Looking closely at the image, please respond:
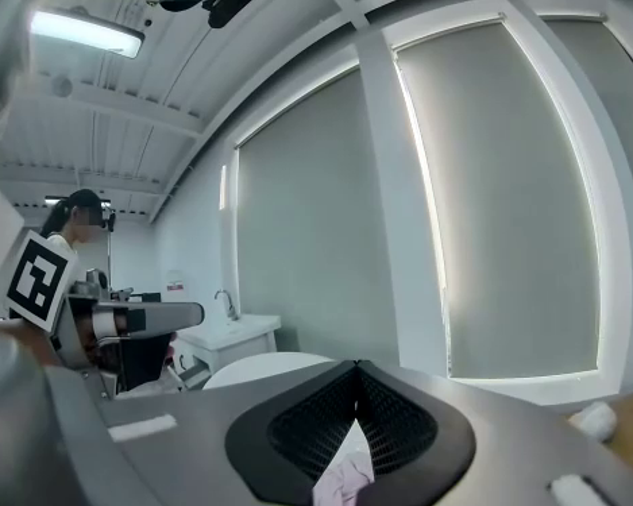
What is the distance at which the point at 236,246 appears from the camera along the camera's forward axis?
1.875 meters

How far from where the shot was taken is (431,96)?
83.2cm

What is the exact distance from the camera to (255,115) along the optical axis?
62.48 inches

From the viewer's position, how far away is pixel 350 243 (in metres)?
1.107

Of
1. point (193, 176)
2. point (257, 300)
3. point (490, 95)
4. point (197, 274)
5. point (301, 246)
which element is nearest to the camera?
point (490, 95)

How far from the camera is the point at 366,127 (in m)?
1.055

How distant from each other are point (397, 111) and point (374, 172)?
0.332 meters

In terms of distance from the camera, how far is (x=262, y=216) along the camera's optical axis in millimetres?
1626

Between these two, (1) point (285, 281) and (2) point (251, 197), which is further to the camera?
(2) point (251, 197)

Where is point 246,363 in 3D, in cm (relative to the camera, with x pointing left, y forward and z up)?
(35.7, 90.6, -53.2)

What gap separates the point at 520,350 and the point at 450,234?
635 millimetres

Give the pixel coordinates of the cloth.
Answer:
[344, 499]

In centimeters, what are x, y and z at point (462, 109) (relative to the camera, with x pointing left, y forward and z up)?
(-69.1, 73.3, 73.7)

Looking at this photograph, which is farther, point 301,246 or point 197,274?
point 197,274

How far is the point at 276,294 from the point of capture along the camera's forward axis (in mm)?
1505

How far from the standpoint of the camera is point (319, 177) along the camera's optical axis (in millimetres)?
1264

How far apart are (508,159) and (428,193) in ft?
1.375

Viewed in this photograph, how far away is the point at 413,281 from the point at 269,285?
1.106 m
